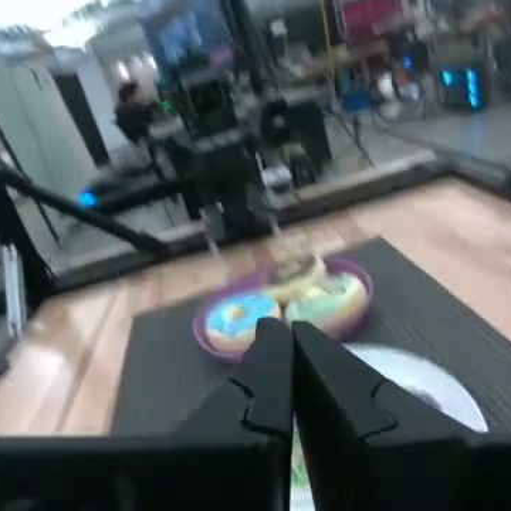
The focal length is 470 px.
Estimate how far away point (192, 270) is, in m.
0.733
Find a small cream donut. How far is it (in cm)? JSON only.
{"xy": [298, 271], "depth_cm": 51.8}
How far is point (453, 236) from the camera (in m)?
0.582
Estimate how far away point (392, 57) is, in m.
3.842
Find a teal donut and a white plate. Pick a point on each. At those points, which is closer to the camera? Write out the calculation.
Teal donut: at (233, 318), depth: about 48.8 cm
White plate: at (409, 369), depth: about 36.1 cm
Comparison: 36.1 < 48.8
Closer to the camera: white plate
